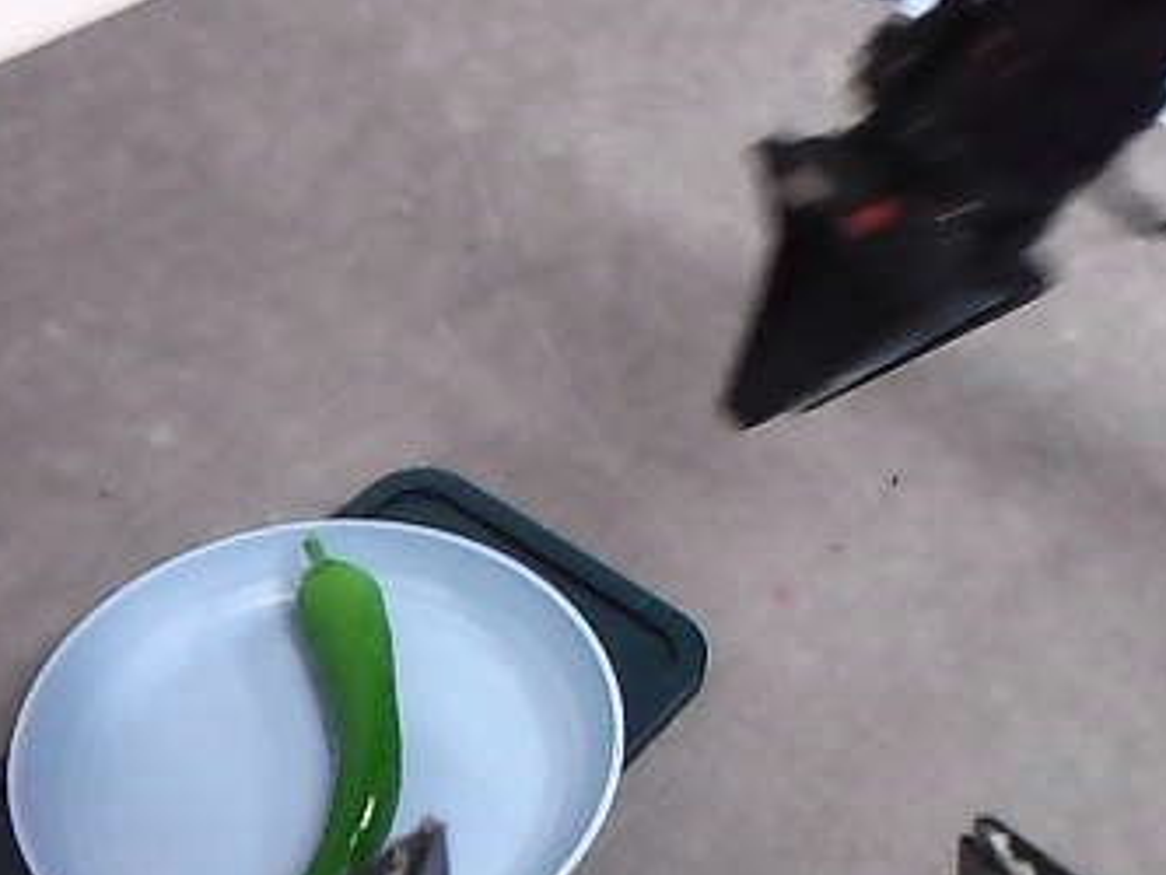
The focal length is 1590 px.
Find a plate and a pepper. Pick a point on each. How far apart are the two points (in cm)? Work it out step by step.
Plate: at (173, 754), depth ≈ 55.9 cm
Pepper: at (337, 603), depth ≈ 58.8 cm
Gap across the image ≈ 7.3 cm
Depth gap = 58.8 - 55.9 = 2.9 cm
Total distance = √(gap across the image² + depth gap²) = √(7.3² + 2.9²) = 7.9 cm
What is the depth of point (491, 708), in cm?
58.6
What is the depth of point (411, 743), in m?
0.571
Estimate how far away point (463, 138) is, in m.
0.848
